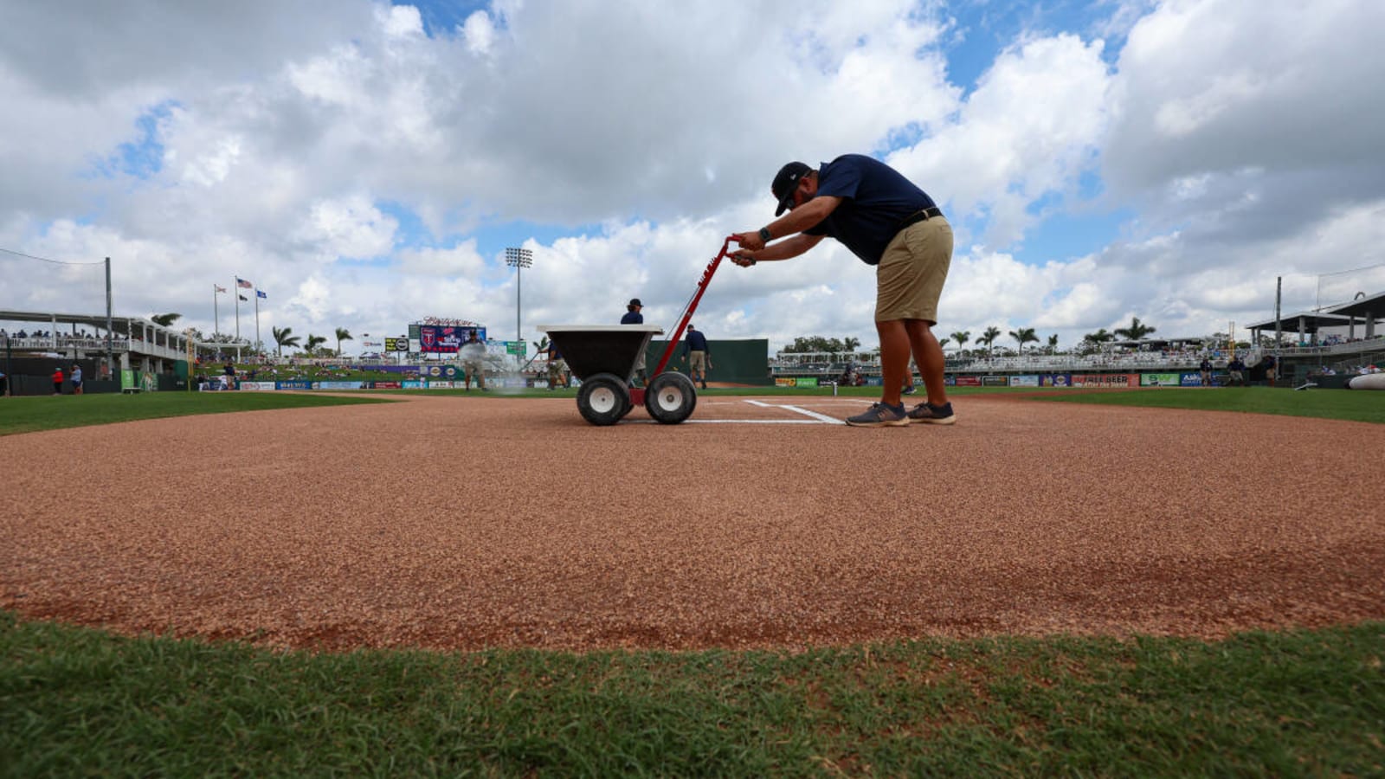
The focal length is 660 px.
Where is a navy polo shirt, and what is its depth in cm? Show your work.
Location: (866, 204)
Endpoints: (817, 170), (898, 226)
Apparent size = √((898 - 817)² + (226 - 170)²) = 98 px
Physical size ≈ 48.4 cm
Distance = focal length × physical size / apparent size = 660 × 48.4 / 98 = 326.0 cm
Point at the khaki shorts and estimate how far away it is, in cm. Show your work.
Location: (913, 272)
Endpoints: (892, 320), (938, 216)
Apparent size = √((938 - 892)² + (320 - 216)²) = 114 px
Physical size ≈ 54.7 cm
Distance = focal length × physical size / apparent size = 660 × 54.7 / 114 = 316.7 cm
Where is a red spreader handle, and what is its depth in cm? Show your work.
Location: (692, 305)
Endpoints: (655, 375), (731, 236)
Apparent size = √((731 - 655)² + (375 - 236)²) = 158 px
Physical size ≈ 86.6 cm
Distance = focal length × physical size / apparent size = 660 × 86.6 / 158 = 361.7 cm
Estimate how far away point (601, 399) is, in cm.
356.2
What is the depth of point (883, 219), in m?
3.223
